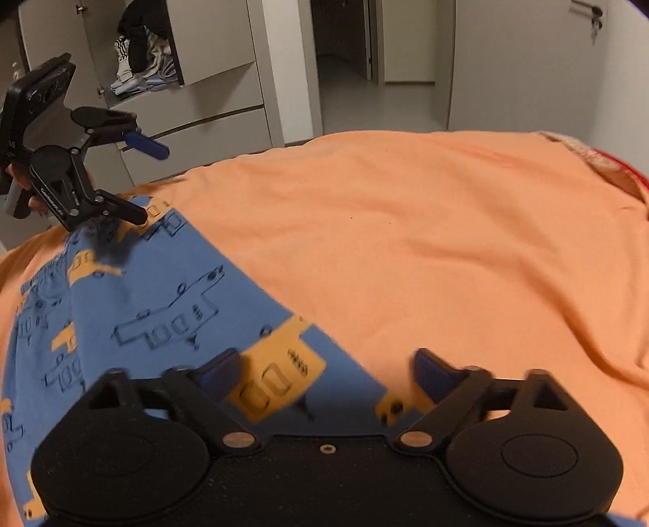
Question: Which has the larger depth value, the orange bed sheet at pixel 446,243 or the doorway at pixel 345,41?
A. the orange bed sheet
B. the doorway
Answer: B. the doorway

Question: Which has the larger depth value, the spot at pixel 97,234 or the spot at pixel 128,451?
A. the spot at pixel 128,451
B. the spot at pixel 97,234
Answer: B. the spot at pixel 97,234

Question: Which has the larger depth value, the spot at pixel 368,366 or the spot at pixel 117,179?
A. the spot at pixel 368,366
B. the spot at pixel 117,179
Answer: B. the spot at pixel 117,179

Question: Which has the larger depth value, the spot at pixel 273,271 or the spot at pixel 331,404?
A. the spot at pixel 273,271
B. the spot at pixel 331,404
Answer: A. the spot at pixel 273,271

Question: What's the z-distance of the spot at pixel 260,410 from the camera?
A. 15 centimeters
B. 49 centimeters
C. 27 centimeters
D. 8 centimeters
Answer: A. 15 centimeters

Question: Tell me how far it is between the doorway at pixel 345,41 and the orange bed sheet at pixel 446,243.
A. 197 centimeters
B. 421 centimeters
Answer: B. 421 centimeters

